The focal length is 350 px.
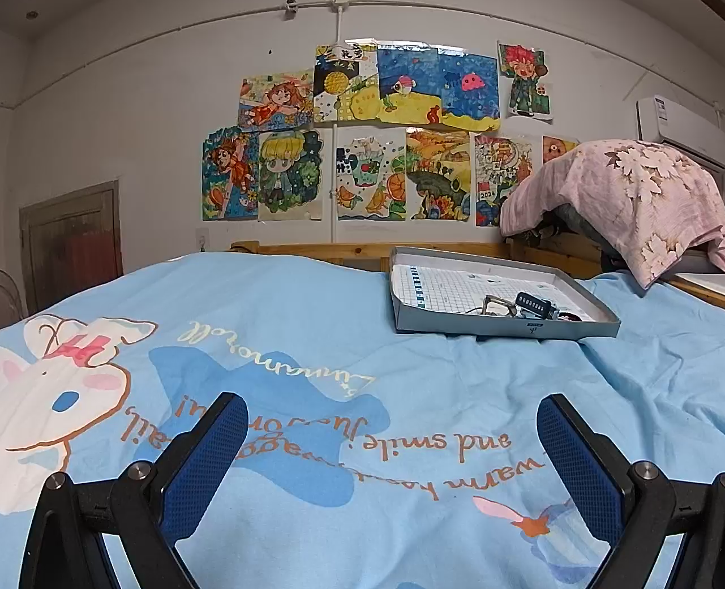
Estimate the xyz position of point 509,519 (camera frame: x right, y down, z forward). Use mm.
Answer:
(79, 127, 152)

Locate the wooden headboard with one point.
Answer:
[308,249]

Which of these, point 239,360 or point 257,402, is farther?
point 239,360

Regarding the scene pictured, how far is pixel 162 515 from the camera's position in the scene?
0.184ft

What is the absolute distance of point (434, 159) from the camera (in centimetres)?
126.1

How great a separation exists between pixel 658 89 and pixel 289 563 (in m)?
2.31

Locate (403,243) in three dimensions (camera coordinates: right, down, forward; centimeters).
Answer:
(15.4, -19.4, 131.5)

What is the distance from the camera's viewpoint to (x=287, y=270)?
0.48 m

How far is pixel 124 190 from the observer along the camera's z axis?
1.26 m

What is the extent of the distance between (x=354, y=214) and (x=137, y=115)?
3.714ft

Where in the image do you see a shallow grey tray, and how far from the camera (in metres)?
[563, 328], 0.419 metres

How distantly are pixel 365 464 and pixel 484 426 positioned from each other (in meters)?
0.11

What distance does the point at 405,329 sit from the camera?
0.44 meters

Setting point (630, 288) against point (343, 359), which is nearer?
point (343, 359)

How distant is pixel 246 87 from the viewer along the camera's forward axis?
1.18m

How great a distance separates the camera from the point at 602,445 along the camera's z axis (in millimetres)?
65

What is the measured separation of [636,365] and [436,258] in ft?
1.34

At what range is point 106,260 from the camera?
52.41 inches

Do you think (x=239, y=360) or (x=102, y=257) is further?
(x=102, y=257)
